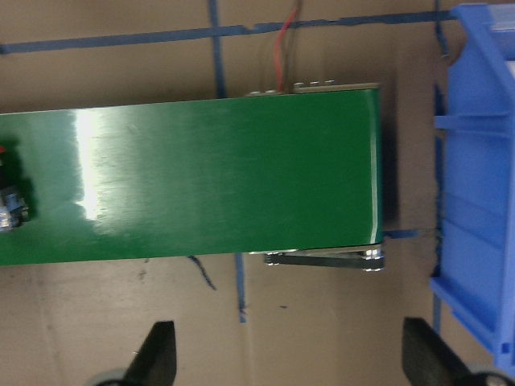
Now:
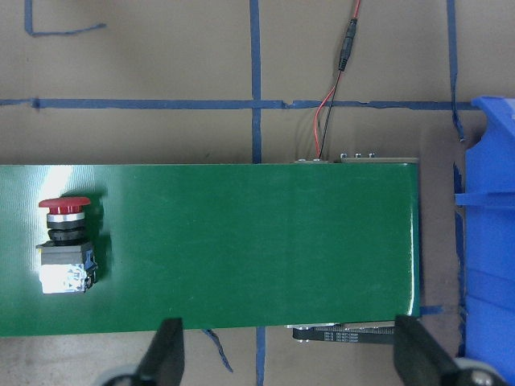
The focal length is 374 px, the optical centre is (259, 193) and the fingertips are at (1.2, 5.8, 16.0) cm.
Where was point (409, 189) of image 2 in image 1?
[369, 118]
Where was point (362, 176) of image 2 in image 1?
[317, 107]
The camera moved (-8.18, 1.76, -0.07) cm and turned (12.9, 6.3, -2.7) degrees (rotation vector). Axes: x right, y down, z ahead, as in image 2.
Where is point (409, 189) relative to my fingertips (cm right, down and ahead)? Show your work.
In image 1: (369, 118)
Lens distortion: small
Without the rotation = (369, 118) rotated by (-12.9, -6.3, 2.7) degrees = (325, 208)
Shift in x = 325 - 409 = -84 px
Pixels from centre = 325 - 259 = 66 px
Depth = (focal length * move right - pixels from centre * move ahead) / shift = (374 * (-8.18) - 66 * (-0.07)) / (-84) = (-3059.32 - (-4.62)) / (-84) = -3054.7 / (-84) = 36.4 cm
Right of the camera = (x - centre x) * depth / focal length = (409 - 259) * 36.4 / 374 = 14.6 cm
Down from the camera = (y - centre y) * depth / focal length = (189 - 193) * 36.4 / 374 = -0.4 cm
From the fingertips = (right, down, depth) - fingertips = (14.6, -0.4, 36.4) - (1.2, 5.8, 16.0) = (13.4, -6.2, 20.4) cm
Between the fingers? no
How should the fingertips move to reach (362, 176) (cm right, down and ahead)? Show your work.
In image 1: (317, 107)
Lens distortion: small
Without the rotation = (317, 107) rotated by (-12.9, -6.3, 2.7) degrees = (276, 195)
Shift in x = 276 - 362 = -86 px
Pixels from centre = 276 - 259 = 17 px
Depth = (focal length * move right - pixels from centre * move ahead) / shift = (374 * (-8.18) - 17 * (-0.07)) / (-86) = (-3059.32 - (-1.19)) / (-86) = -3058.13 / (-86) = 35.6 cm
Right of the camera = (x - centre x) * depth / focal length = (362 - 259) * 35.6 / 374 = 9.8 cm
Down from the camera = (y - centre y) * depth / focal length = (176 - 193) * 35.6 / 374 = -1.6 cm
From the fingertips = (right, down, depth) - fingertips = (9.8, -1.6, 35.6) - (1.2, 5.8, 16.0) = (8.6, -7.4, 19.6) cm
Between the fingers? no
